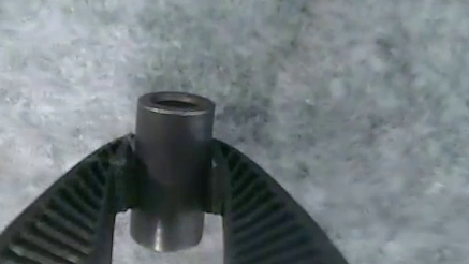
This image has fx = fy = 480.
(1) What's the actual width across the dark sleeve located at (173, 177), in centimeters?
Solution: 1.8 cm
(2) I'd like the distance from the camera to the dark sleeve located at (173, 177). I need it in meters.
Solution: 0.113 m
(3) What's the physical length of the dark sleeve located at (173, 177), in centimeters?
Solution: 3.8 cm
